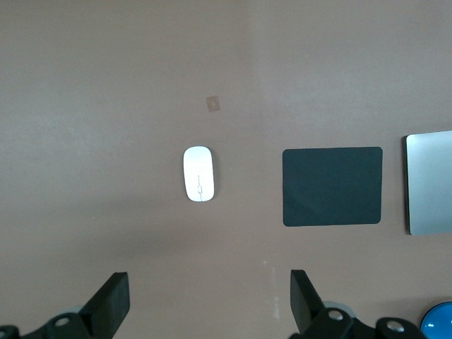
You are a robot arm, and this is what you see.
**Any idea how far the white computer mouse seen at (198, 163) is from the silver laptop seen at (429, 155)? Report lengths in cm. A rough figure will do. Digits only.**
47

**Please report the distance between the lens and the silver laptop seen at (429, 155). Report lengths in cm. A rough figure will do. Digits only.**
55

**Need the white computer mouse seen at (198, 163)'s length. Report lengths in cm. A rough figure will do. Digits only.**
11

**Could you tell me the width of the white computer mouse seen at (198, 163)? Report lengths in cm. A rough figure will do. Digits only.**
6

